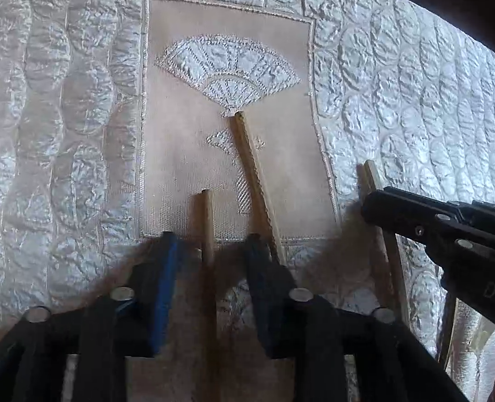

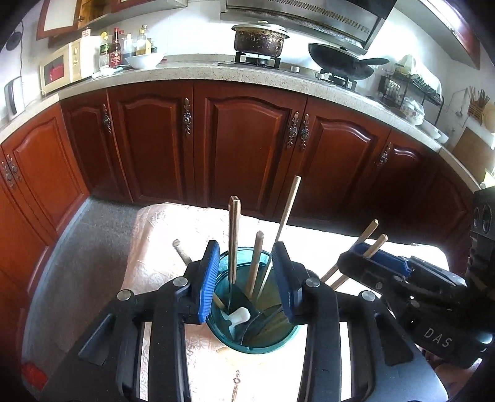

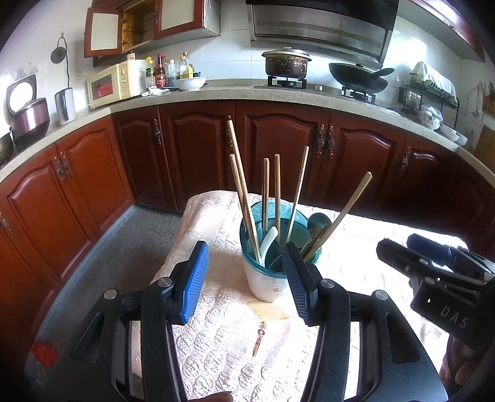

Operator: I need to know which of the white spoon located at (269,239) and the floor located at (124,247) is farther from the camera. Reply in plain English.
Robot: The floor sits farther back.
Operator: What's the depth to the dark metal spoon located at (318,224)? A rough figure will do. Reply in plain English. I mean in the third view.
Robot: 10 inches, roughly.
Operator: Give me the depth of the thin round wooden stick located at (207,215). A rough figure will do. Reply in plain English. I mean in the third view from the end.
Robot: Somewhere near 5 inches.
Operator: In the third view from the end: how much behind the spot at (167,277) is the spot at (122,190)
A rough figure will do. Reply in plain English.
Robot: 1 inch behind.
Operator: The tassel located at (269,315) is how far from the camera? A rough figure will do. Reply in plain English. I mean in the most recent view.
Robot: Around 11 inches.
